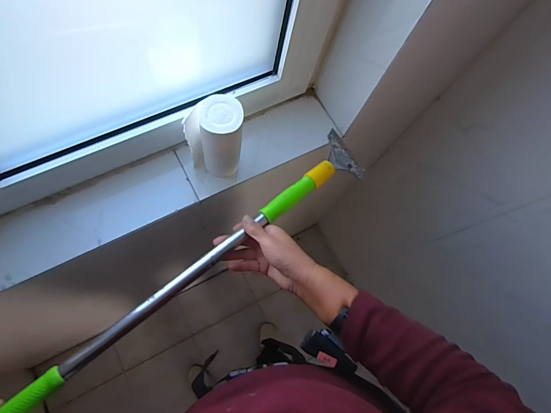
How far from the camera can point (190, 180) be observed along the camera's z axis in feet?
1.891

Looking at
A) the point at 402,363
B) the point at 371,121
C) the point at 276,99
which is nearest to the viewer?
the point at 402,363

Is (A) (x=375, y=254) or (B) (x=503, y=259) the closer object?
(B) (x=503, y=259)

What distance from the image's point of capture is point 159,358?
126.2cm

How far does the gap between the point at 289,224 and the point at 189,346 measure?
24.38 inches

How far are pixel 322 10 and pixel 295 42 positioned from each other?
53mm

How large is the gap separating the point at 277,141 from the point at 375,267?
67.2cm

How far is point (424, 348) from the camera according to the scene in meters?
0.383

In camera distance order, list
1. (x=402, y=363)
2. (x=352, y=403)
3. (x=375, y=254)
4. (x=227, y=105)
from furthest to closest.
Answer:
(x=375, y=254) → (x=227, y=105) → (x=402, y=363) → (x=352, y=403)

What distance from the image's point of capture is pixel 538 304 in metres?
0.789

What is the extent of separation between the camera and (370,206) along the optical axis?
4.014 feet

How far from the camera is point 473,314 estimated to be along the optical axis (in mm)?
901

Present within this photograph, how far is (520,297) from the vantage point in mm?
813

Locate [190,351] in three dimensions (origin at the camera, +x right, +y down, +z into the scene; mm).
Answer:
(-337, 568, 1281)

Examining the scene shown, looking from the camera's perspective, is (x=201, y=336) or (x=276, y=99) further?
(x=201, y=336)

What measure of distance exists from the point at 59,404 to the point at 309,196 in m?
1.146

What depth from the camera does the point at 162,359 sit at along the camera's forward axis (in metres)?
1.239

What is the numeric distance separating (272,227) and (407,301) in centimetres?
80.4

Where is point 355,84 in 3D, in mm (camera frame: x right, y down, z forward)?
(126, -195, 558)

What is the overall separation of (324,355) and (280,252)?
0.142 meters

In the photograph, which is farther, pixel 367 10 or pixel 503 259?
pixel 503 259

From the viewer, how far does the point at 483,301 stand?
2.880ft

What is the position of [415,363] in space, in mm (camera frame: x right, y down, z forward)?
(151, 173, 380)
